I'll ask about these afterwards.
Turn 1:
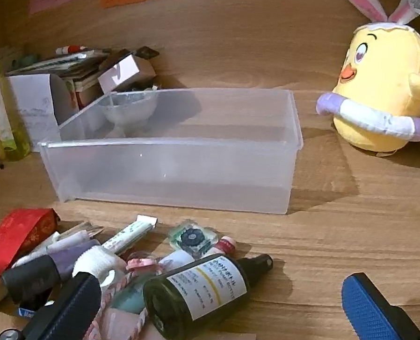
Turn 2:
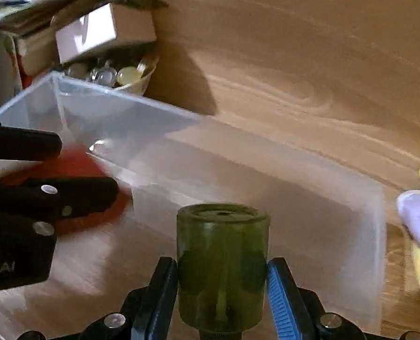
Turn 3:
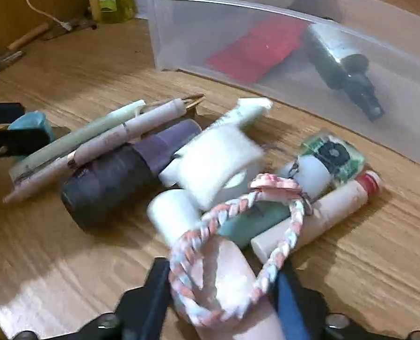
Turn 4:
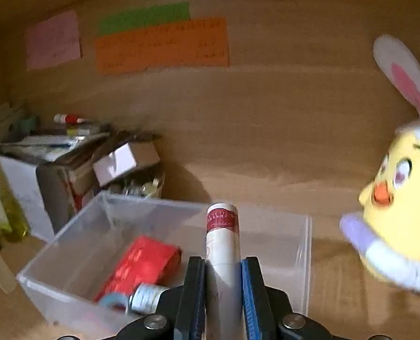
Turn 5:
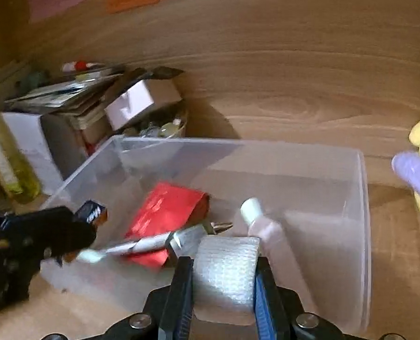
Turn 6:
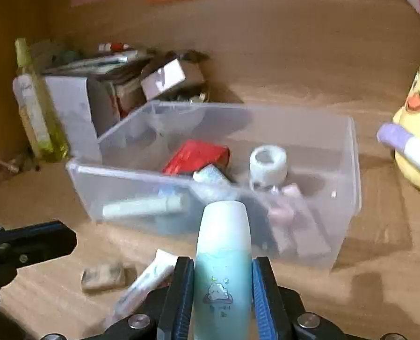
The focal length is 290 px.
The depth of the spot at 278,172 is 28 cm.
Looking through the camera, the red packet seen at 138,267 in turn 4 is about 30 cm away.
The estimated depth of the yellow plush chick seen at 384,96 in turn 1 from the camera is 28 cm.
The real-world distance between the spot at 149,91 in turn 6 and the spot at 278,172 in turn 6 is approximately 24 cm.
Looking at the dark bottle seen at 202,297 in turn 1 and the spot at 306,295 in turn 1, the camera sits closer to the dark bottle seen at 202,297 in turn 1.
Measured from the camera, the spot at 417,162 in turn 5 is 19 cm away.
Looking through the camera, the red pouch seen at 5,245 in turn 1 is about 20 cm away.
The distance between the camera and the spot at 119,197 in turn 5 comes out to 32 cm.
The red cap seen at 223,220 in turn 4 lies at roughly 13 cm from the camera.
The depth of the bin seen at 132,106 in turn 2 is 19 cm.
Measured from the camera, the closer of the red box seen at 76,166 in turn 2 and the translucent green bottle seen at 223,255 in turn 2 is the translucent green bottle.
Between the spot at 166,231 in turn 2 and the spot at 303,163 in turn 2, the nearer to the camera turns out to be the spot at 303,163 in turn 2.
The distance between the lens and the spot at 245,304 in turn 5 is 10 cm.
